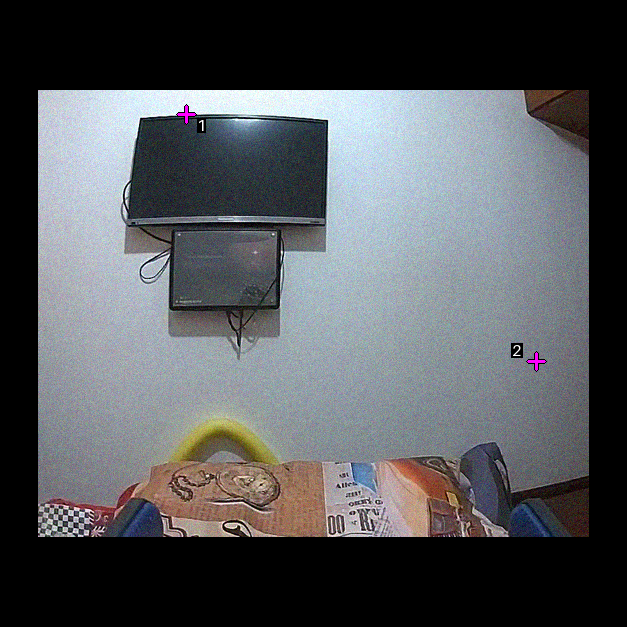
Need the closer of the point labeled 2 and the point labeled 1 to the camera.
the point labeled 1
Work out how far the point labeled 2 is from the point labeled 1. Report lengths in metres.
1.87 m
